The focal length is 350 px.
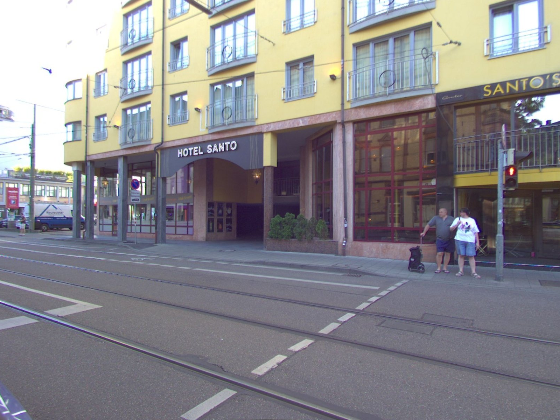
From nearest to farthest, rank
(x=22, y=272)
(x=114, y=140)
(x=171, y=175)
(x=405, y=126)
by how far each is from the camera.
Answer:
1. (x=22, y=272)
2. (x=405, y=126)
3. (x=171, y=175)
4. (x=114, y=140)

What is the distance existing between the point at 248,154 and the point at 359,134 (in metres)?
4.93

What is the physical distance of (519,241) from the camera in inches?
821

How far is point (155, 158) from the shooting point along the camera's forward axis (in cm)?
2144

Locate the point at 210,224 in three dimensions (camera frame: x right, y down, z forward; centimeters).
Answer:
(-417, 83, 2077)

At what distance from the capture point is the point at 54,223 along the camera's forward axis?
32.3 m

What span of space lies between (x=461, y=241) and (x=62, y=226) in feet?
115

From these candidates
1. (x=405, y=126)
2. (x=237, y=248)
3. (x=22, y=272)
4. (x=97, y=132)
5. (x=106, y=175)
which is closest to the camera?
(x=22, y=272)

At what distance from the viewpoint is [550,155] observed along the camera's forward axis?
10.2 metres

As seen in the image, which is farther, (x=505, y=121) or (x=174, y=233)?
(x=174, y=233)

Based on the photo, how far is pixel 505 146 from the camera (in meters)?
10.7

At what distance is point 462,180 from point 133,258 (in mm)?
11788

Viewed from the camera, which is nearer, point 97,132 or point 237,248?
point 237,248

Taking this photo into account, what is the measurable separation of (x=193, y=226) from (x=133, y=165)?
24.7 ft

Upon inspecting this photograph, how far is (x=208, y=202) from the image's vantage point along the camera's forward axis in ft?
67.7

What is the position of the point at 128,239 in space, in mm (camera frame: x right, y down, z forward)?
(-9997, 1922, 22625)

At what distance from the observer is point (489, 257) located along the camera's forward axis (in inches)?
455

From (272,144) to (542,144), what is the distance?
9.11 meters

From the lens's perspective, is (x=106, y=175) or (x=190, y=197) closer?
(x=190, y=197)

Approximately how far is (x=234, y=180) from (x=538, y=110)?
16270 millimetres

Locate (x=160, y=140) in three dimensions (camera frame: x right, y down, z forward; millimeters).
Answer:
(-6321, -3546, 18230)

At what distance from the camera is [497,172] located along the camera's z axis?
10.1m

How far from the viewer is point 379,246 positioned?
1224 cm
